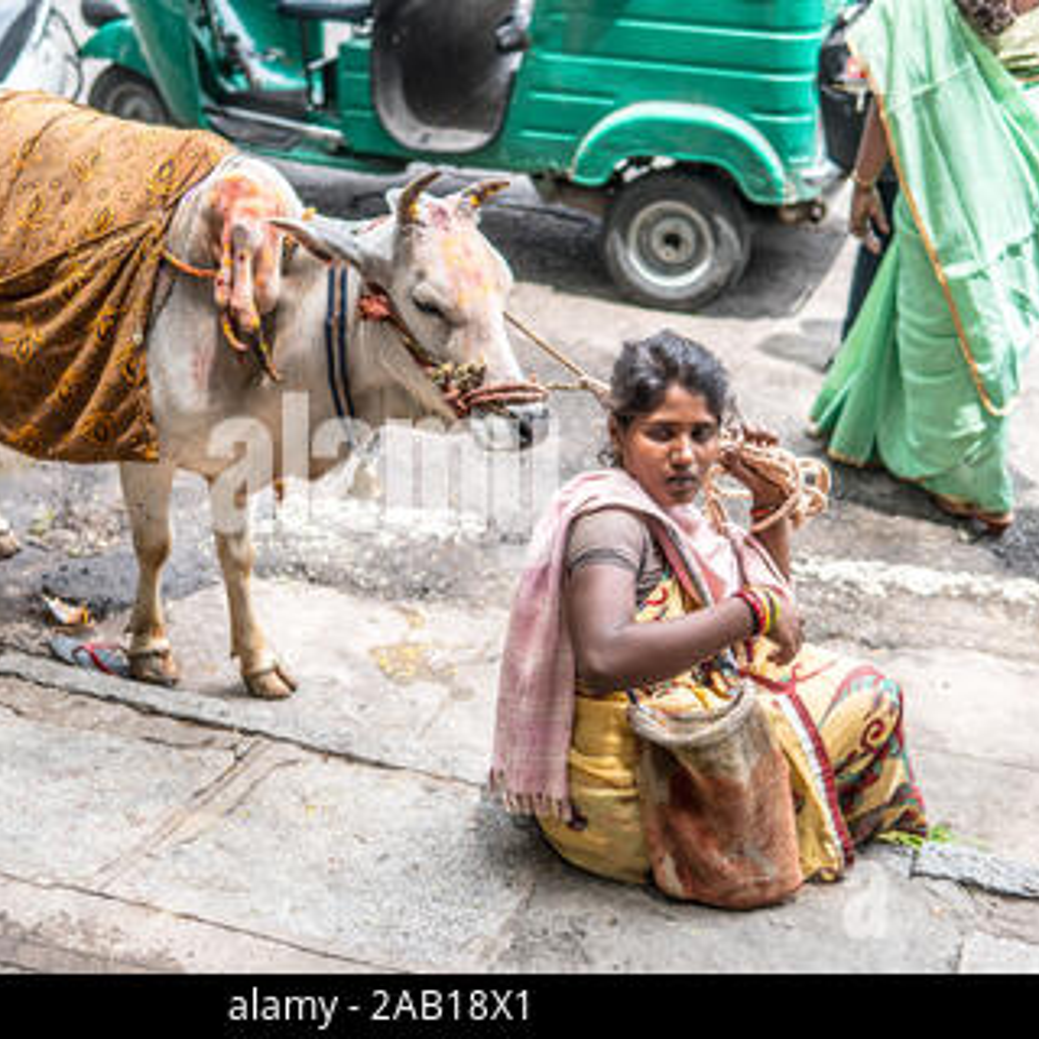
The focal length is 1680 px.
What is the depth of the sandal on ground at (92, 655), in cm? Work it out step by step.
Endpoints: (46, 643), (129, 663)
Physical size ≈ 24.5 cm
Apparent size = √((129 - 46)² + (663 - 643)²) = 85 px
Distance from the camera = focal length · physical size / apparent size = 1680 · 24.5 / 85 = 484.2 cm
